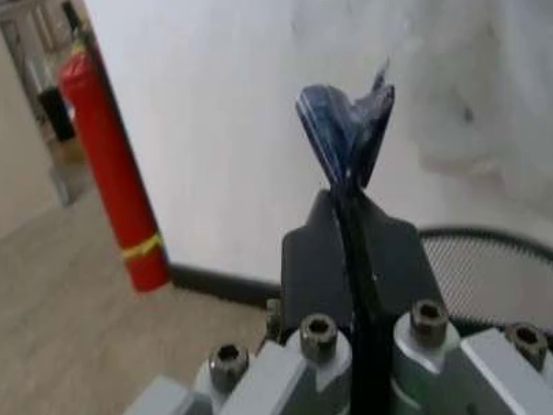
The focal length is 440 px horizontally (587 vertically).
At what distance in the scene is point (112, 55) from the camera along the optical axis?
0.948m

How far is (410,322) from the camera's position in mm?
92

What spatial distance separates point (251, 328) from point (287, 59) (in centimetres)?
43.1

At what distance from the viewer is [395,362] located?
9.0 cm

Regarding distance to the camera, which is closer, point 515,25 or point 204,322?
point 515,25

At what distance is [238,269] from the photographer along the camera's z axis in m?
0.974

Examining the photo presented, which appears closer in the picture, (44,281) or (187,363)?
(187,363)

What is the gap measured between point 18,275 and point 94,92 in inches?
32.44

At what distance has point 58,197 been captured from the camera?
212.2 centimetres

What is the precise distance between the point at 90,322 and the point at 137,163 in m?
0.349

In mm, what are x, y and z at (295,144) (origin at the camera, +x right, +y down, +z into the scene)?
(31, -78, 733)

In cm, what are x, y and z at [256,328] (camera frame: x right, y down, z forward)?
(-4.2, 18.5, 90.7)

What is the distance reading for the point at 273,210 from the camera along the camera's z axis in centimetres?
82.7

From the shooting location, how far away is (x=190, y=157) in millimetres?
920

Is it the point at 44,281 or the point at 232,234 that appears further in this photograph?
the point at 44,281

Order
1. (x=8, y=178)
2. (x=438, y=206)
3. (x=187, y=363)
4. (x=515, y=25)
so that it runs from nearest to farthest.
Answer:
(x=515, y=25), (x=438, y=206), (x=187, y=363), (x=8, y=178)

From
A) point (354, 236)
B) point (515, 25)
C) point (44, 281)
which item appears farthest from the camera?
point (44, 281)

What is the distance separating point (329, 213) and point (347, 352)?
48 millimetres

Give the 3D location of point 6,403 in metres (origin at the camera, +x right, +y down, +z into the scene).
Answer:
(-0.583, 0.317, 0.970)

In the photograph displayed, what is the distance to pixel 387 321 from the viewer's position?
0.308ft

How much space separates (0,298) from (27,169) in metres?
0.713

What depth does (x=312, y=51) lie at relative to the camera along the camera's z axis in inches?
25.22

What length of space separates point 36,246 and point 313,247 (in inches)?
74.81
